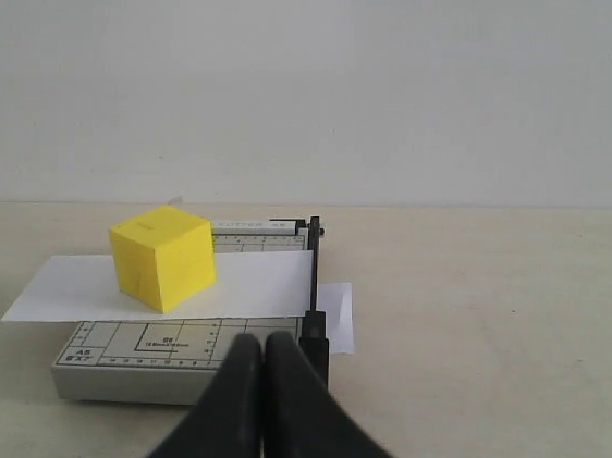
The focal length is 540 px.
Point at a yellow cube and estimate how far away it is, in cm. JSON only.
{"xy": [163, 245], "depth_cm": 41.5}
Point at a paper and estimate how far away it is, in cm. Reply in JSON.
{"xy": [258, 283], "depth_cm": 47.1}
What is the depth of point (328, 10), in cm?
59.0
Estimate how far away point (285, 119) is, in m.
0.65
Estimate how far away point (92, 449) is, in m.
0.36
